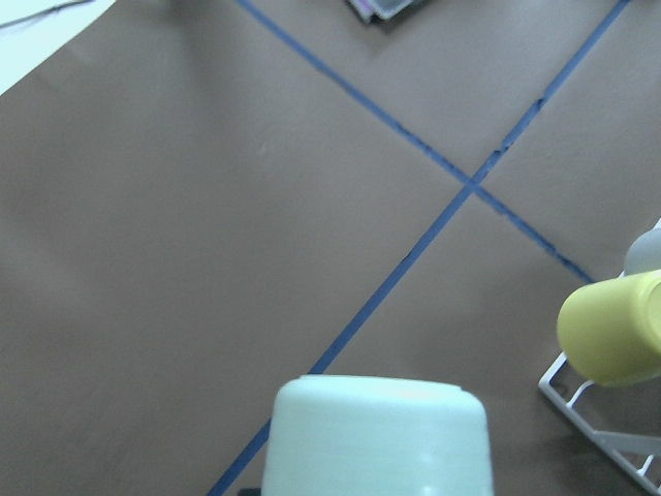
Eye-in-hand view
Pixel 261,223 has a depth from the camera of 462 mm.
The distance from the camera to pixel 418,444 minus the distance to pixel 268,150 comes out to -379 mm.
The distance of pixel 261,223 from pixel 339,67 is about 203 mm.
